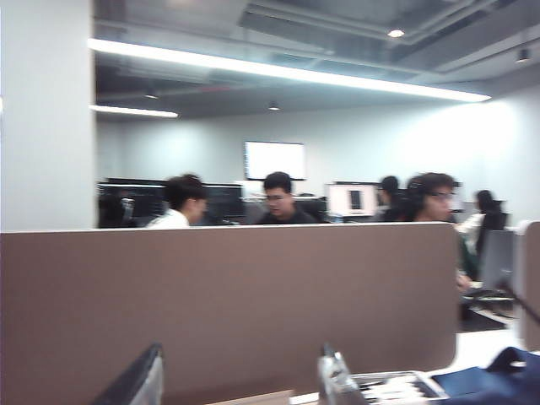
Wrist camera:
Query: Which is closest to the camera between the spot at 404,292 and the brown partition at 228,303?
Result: brown partition at 228,303
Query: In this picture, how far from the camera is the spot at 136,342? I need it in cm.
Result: 63.9
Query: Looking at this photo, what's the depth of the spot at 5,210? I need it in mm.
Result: 1690
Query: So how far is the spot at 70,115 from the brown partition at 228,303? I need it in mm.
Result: 1881
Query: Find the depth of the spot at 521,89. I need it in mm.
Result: 5147
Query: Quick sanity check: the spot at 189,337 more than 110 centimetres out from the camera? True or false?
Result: False.
